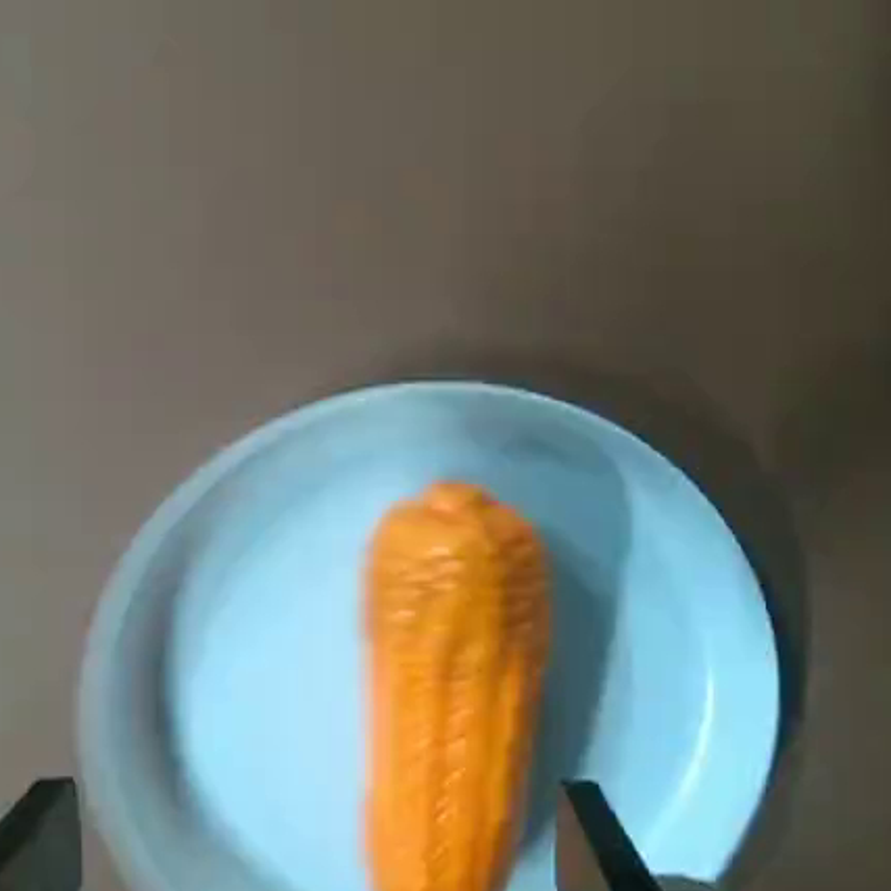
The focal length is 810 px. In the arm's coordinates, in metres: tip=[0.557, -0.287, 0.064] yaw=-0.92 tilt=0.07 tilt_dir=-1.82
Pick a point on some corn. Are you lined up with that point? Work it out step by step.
Corn: at (453, 710)
Spot straight below the gripper: (326, 666)
Offset right in the image ≈ 0.029 m
Offset up in the image ≈ 0.005 m (as if seen from straight overhead; perspective puts the point's pixel below the landing spot)
Image right, in the arm's axes = (cos(yaw), sin(yaw)) = (cos(-0.92), sin(-0.92)) = (0.606, -0.796)
Image up, in the arm's axes = (-sin(yaw), cos(yaw)) = (0.796, 0.606)
Move = offset right · image right + offset up · image up = 0.029 · (0.606, -0.796) + 0.005 · (0.796, 0.606) = (0.022, -0.020) m
Goal = tip + move = (0.557, -0.287) + (0.022, -0.020) = (0.579, -0.307) m
Distance to move = √(0.022² + (-0.020)²) = 0.030 m
Lined up (within 0.02 m)? 0.030 ≥ 0.02, so no
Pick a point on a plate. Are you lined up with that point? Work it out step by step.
Plate: at (679, 647)
Spot straight below the gripper: (326, 666)
Offset right in the image ≈ 0.096 m
Offset up in the image ≈ 0.004 m
Image right, in the arm's axes = (cos(yaw), sin(yaw)) = (cos(-0.92), sin(-0.92)) = (0.606, -0.796)
Image up, in the arm's axes = (-sin(yaw), cos(yaw)) = (0.796, 0.606)
Move = offset right · image right + offset up · image up = 0.096 · (0.606, -0.796) + 0.004 · (0.796, 0.606) = (0.061, -0.074) m
Goal = tip + move = (0.557, -0.287) + (0.061, -0.074) = (0.618, -0.361) m
Distance to move = √(0.061² + (-0.074)²) = 0.096 m
Lined up (within 0.02 m)? 0.096 ≥ 0.02, so no
